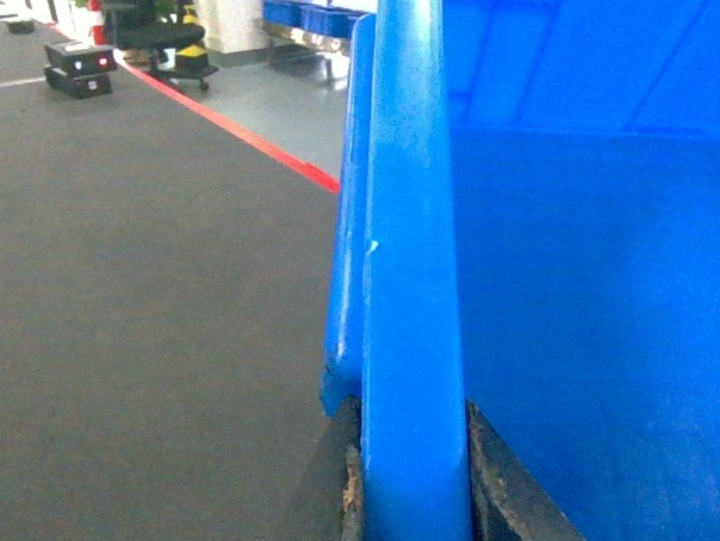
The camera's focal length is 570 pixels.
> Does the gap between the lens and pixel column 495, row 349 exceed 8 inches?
Yes
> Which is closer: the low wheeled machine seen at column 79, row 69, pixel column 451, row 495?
pixel column 451, row 495
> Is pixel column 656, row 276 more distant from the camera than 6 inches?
Yes
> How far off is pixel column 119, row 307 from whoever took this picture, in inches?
21.5
